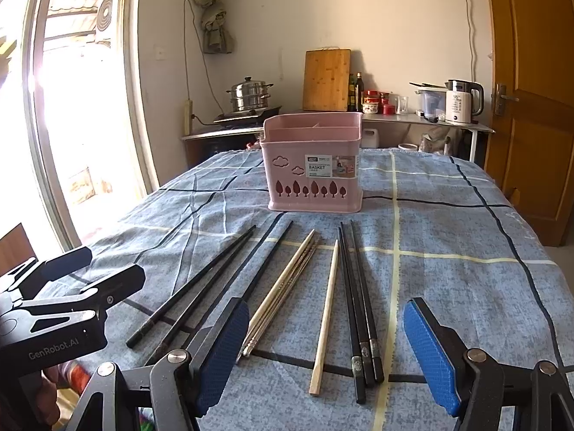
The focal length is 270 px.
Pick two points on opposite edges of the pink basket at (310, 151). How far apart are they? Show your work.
True span ≈ 13.8 cm
Edge pixels: (264, 163), (358, 162)
Apparent span = √((358 - 264)² + (163 - 162)²) = 94 px
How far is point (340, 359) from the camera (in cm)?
18.9
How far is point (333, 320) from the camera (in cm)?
22.4
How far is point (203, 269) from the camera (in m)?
0.285
